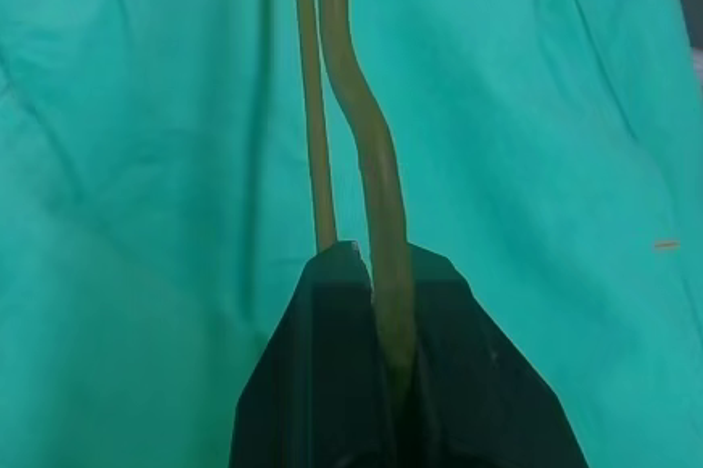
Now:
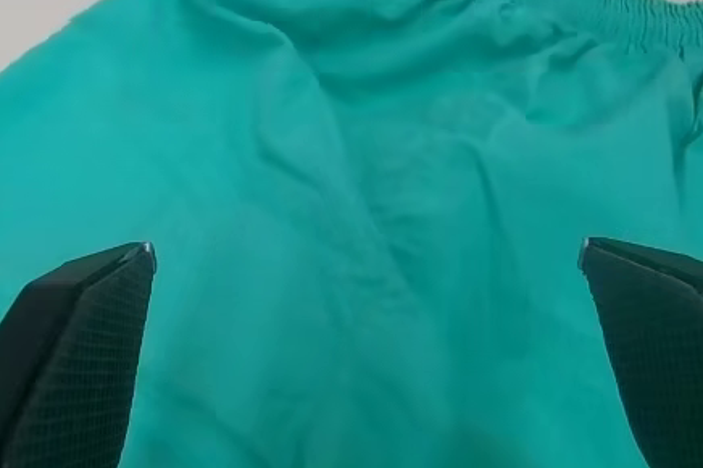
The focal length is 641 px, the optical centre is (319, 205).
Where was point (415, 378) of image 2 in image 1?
[36, 198]
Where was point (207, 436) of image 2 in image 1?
out of view
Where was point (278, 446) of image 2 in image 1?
out of view
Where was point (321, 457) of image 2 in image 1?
out of view
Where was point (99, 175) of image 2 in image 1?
out of view
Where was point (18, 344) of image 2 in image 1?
on the gripper
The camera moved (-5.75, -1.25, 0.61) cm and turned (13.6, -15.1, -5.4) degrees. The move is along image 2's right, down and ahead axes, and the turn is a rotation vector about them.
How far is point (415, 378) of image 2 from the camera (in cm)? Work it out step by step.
Same point in image 1: (36, 198)
Lens distortion: small
With the camera's turn undone = (36, 198) rotated by (-13.6, 15.1, 5.4) degrees = (212, 330)
Parallax in x = 212 − 415 = -203 px
Pixels from centre = 212 − 319 = -107 px
Depth = (focal length × move right − pixels from centre × move ahead) ÷ parallax = (641 × (-5.75) − (-107) × 0.61) ÷ (-203) = (-3685.75 − (-65.27)) ÷ (-203) = -3620.48 ÷ (-203) = 17.8 cm
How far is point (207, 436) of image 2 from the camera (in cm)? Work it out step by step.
Same point in image 1: out of view, so can't triangulate
Estimated depth ≈ 17.3 cm
